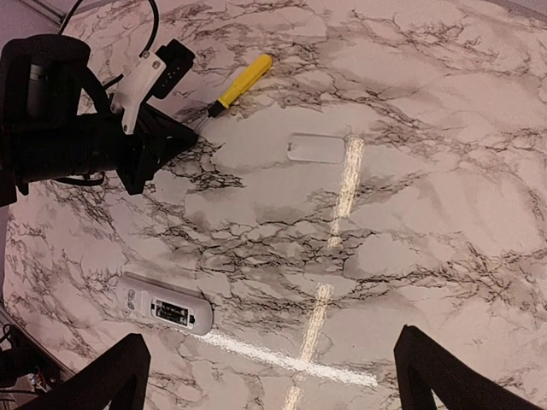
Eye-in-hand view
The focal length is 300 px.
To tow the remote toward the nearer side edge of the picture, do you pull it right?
no
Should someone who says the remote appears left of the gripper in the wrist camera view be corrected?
no
